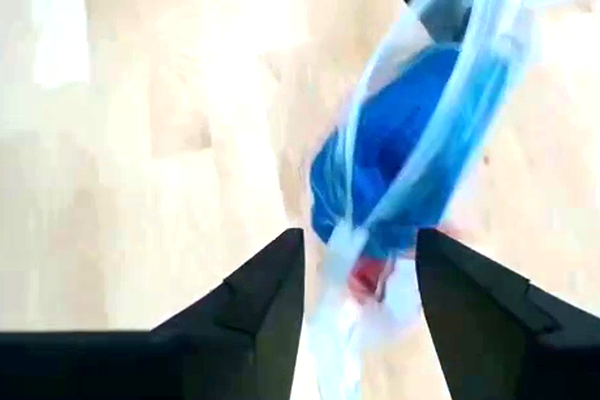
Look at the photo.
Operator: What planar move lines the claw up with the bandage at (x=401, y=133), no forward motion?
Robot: 0.012 m right, then 0.025 m up
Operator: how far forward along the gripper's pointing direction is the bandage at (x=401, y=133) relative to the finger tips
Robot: 0.018 m
